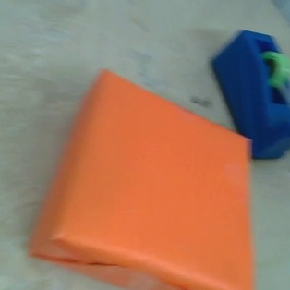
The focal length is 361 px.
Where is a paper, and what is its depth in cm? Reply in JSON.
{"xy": [157, 201], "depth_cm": 26.0}
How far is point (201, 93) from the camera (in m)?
0.460
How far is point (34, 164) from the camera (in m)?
0.317
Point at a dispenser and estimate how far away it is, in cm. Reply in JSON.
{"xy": [263, 95], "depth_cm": 41.8}
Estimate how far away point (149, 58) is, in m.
0.452
